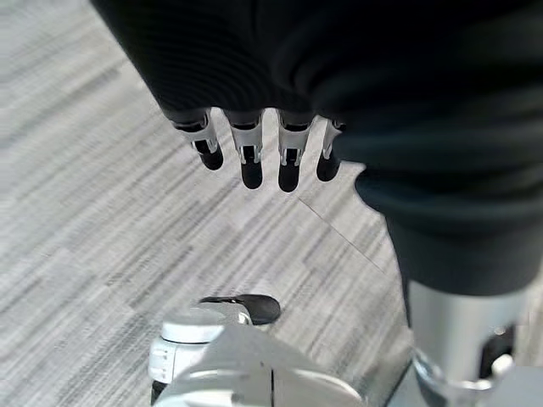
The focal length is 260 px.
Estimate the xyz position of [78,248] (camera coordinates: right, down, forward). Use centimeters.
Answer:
(-40.7, 5.9, 54.5)

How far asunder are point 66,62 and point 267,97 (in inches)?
30.67

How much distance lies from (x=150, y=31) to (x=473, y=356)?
0.446ft

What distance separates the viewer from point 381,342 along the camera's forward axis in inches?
25.32

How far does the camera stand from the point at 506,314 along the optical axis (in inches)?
3.13

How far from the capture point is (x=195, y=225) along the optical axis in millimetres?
603

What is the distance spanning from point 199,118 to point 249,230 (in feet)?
1.705

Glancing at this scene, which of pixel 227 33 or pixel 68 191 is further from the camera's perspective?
pixel 68 191

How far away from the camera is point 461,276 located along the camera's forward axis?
7.5 centimetres

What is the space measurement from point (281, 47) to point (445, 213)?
53 millimetres

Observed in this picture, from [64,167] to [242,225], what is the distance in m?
0.398

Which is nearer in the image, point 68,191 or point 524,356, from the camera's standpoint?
point 68,191

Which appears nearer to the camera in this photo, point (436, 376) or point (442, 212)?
point (442, 212)

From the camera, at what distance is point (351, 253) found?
2.197 ft

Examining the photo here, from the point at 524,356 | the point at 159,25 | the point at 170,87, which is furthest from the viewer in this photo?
the point at 524,356

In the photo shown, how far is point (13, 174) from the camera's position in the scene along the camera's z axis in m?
0.543

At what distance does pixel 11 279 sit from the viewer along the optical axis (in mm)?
508

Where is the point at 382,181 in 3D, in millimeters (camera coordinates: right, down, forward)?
(28, -10, 70)

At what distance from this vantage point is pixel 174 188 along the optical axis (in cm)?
60.9

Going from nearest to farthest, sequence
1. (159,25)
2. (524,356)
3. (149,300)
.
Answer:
(159,25)
(149,300)
(524,356)

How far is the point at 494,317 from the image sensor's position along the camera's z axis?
8.0 cm

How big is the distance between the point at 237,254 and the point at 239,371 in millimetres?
442

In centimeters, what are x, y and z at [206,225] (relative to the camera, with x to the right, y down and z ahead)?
(-16.3, 1.3, 60.8)
